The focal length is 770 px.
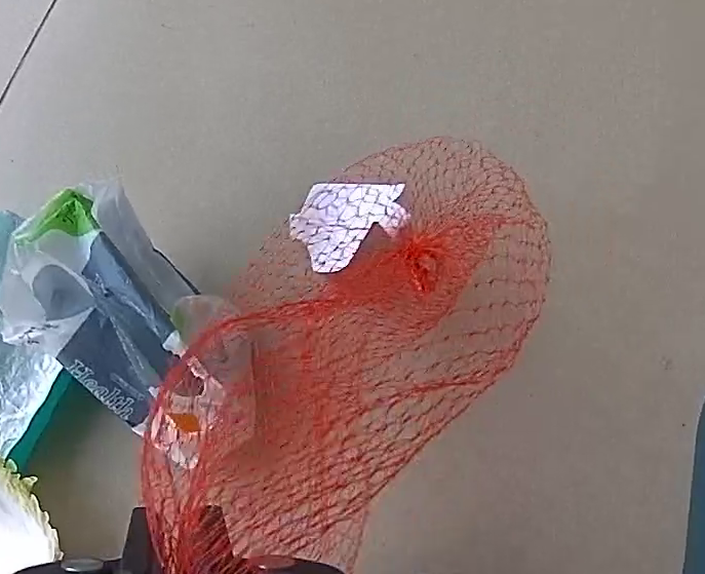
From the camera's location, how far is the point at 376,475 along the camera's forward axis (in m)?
0.317

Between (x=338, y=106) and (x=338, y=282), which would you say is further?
(x=338, y=106)

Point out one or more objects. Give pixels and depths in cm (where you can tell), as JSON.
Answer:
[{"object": "red mesh net bag", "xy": [345, 368]}, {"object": "white paper label", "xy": [342, 222], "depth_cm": 35.5}, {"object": "crumpled plastic wrapper", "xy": [69, 316], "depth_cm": 28.6}]

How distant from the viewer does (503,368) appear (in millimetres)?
338

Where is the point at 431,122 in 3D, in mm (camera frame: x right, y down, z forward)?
(42, -82, 380)

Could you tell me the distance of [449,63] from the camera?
393mm

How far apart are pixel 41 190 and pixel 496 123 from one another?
0.760ft

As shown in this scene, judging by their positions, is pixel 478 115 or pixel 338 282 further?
pixel 478 115

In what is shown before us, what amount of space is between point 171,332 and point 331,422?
8.2 centimetres

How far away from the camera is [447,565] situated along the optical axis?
309 millimetres

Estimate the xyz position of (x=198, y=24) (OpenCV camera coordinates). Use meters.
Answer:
(-0.079, -0.145, 0.398)

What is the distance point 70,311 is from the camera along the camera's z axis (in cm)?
28.5

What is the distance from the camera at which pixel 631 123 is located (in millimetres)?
387

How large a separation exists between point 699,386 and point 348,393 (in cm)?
17.1

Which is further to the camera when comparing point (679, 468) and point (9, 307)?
point (679, 468)

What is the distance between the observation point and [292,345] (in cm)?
32.6

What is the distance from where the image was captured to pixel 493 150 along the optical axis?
1.234 feet

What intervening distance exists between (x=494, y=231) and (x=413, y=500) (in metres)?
0.129
